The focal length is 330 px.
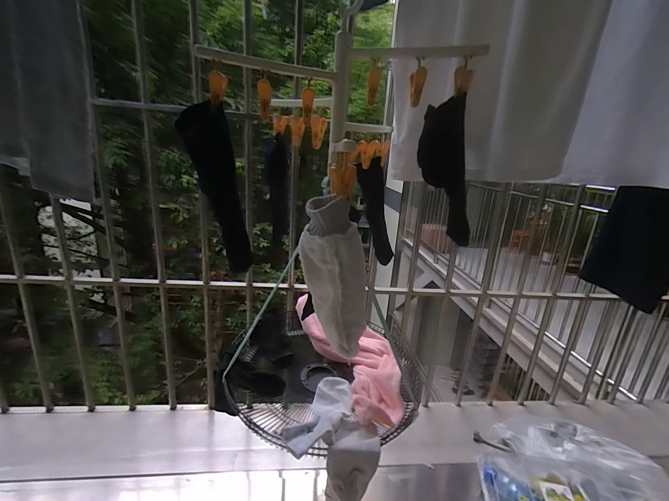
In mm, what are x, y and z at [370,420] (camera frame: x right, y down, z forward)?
(62, 291, 568)

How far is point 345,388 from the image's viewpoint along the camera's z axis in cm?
66.0

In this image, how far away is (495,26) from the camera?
52.1 cm

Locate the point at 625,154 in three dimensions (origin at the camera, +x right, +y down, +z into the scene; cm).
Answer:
(52.1, -17.2, 59.2)

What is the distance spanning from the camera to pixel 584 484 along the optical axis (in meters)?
0.749

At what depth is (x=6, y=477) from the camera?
2.726ft

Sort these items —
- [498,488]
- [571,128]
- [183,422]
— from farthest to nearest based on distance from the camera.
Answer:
1. [183,422]
2. [498,488]
3. [571,128]

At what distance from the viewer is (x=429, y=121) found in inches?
21.25

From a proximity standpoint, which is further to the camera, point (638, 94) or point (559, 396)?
point (559, 396)

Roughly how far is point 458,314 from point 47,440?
4.135 ft

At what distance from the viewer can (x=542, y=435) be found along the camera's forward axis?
94.9 centimetres

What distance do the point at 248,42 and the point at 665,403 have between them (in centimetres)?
169.2

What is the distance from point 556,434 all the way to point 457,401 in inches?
11.00

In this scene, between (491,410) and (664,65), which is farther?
(491,410)

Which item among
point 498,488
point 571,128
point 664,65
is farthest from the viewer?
point 498,488

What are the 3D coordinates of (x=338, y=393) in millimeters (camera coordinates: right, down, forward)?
(8, 282, 653)

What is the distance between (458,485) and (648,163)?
1177mm

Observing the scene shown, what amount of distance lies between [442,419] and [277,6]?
1237 millimetres

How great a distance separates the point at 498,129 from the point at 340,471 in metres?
0.589

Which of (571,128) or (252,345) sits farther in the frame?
(252,345)

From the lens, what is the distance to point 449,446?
988mm

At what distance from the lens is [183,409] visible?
40.43 inches

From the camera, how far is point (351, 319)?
402 mm
